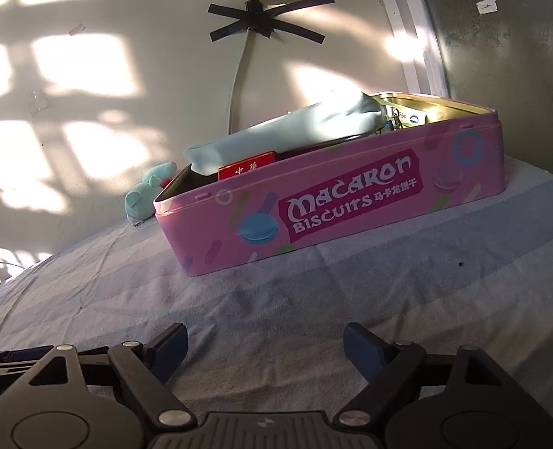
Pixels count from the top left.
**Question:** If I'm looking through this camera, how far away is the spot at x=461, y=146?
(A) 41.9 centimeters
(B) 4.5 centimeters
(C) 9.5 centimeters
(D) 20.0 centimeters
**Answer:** D

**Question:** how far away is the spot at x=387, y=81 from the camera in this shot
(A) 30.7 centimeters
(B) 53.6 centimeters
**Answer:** B

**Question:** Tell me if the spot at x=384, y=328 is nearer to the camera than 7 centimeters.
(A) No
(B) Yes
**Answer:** A

